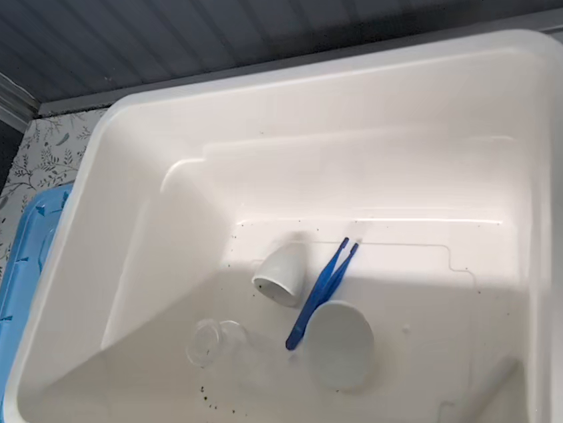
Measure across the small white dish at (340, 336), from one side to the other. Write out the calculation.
Physical span ≈ 6.1 cm
Edge pixels: (304, 345), (373, 345)
Span in the image = 373 - 304 = 69 px
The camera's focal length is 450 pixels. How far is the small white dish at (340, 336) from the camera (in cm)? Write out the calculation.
Distance from the camera = focal length · physical span / span in the image = 450 · 6.1 / 69 = 39.8 cm
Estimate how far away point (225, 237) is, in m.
0.477
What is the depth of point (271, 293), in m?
0.432
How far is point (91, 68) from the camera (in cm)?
66.7
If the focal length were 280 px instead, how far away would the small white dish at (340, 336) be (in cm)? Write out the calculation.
Distance from the camera = focal length · physical span / span in the image = 280 · 6.1 / 69 = 24.8 cm
